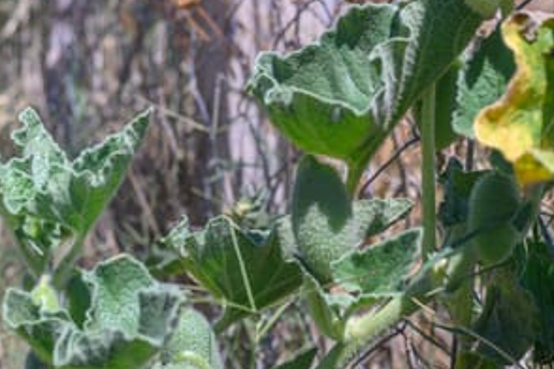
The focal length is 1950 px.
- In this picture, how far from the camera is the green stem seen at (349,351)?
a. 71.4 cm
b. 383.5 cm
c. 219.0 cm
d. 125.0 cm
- a
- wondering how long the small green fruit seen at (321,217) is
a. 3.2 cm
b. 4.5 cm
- b
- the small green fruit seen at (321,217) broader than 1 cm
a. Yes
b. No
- a
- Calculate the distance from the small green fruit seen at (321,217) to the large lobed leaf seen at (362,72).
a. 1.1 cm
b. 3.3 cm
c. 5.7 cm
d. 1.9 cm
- c
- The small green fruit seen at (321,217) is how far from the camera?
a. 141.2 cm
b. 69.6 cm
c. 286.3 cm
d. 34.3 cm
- b
